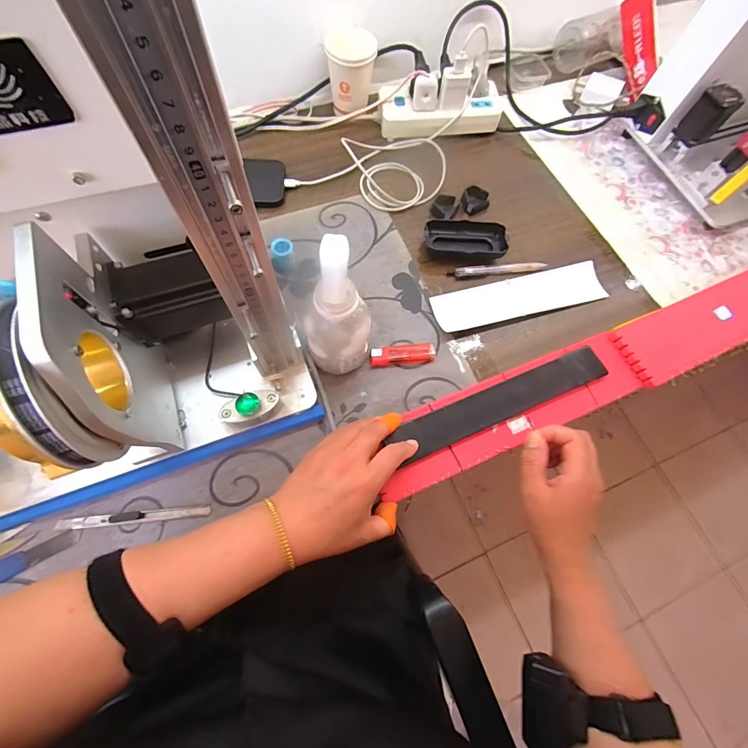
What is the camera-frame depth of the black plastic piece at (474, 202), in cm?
53.9
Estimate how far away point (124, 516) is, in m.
0.361
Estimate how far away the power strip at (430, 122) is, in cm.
58.3
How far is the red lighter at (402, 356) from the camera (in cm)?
44.6
